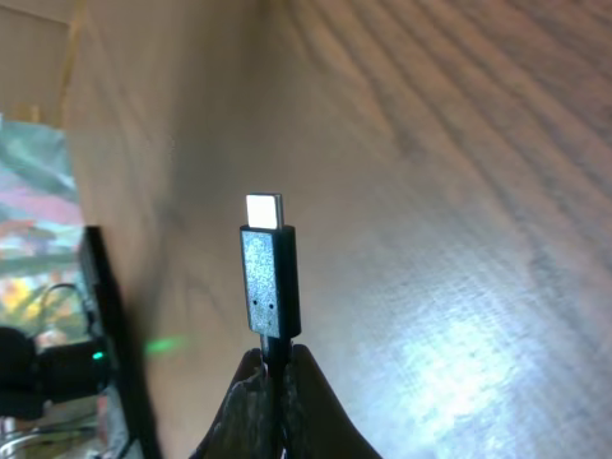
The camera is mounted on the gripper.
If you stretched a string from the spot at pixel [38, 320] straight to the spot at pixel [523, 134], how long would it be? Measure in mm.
Around 1423 millimeters, point to point.
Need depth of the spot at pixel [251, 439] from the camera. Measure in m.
Roughly 0.060 meters from the viewpoint.
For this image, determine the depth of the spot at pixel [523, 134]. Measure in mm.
Close to 160 millimeters.
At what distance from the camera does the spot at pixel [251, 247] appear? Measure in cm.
The depth is 9.0 centimeters.
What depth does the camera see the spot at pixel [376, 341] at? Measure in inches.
Approximately 8.2 inches.
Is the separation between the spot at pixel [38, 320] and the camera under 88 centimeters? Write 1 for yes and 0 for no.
0
